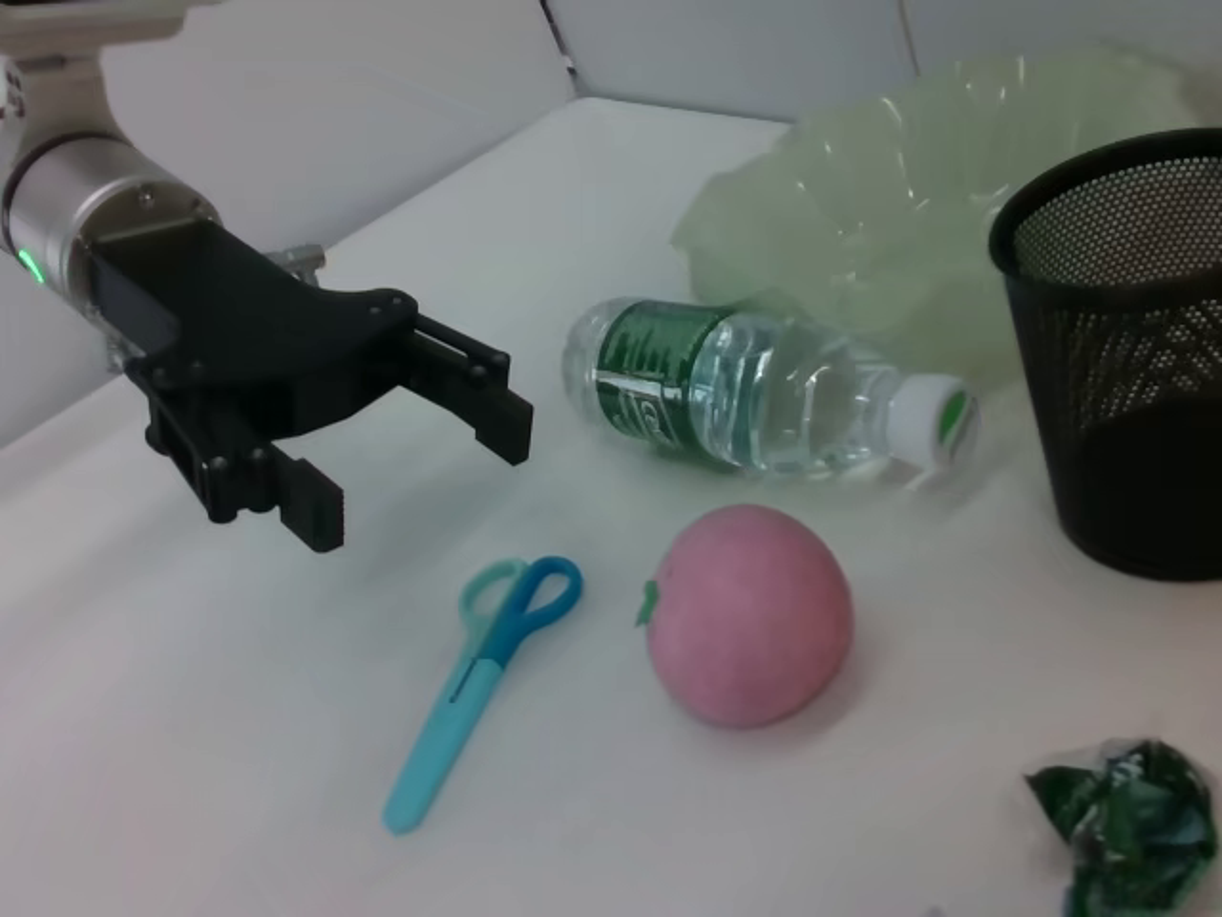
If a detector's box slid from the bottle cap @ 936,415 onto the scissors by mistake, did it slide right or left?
left
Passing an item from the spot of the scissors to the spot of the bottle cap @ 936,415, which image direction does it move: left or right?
right
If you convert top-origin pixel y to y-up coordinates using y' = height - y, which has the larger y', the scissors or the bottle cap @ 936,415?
the bottle cap
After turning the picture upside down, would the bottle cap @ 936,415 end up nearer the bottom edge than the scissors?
yes
